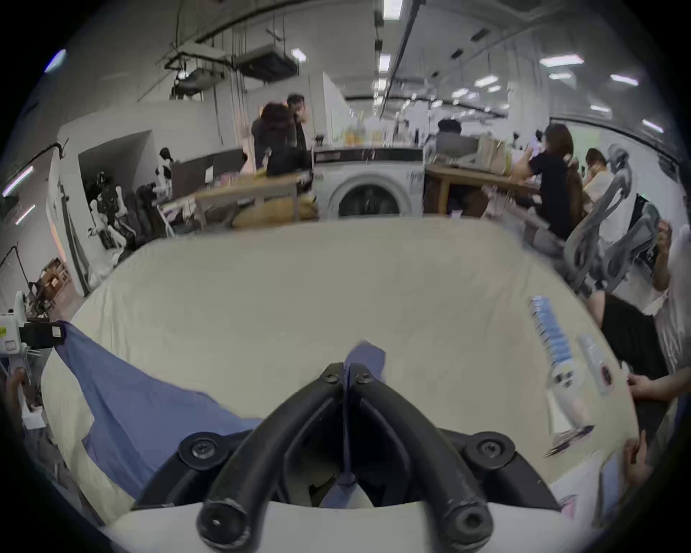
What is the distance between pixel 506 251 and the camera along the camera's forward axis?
620 millimetres

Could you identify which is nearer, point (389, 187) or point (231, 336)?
point (231, 336)

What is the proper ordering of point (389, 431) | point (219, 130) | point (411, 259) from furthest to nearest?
1. point (219, 130)
2. point (411, 259)
3. point (389, 431)

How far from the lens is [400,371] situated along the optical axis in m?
0.310

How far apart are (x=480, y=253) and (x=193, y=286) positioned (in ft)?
3.272

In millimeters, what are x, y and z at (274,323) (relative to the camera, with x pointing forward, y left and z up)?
(424, 156, -103)

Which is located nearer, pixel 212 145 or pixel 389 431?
pixel 389 431

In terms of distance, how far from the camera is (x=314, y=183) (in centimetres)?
100.7

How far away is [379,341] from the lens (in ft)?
1.205

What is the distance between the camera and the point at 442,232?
772mm

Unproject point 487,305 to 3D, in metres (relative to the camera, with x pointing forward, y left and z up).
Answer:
(0.406, -0.336, -0.068)

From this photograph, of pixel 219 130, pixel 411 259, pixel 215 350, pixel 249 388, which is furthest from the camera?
pixel 219 130

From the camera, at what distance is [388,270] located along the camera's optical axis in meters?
0.566

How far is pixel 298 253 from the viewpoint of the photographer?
69.1 cm

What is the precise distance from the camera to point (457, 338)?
34.6 centimetres

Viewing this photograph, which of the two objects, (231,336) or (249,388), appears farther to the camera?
(231,336)

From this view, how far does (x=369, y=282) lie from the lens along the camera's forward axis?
52.5 centimetres

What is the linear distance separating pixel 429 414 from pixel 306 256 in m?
0.568

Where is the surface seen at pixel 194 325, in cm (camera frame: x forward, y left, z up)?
(42.2, 38.7, -12.4)

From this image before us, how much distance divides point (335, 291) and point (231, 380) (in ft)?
1.008

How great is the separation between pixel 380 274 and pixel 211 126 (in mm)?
6477

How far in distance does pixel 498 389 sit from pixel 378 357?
22.2 centimetres

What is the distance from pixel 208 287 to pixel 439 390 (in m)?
0.678
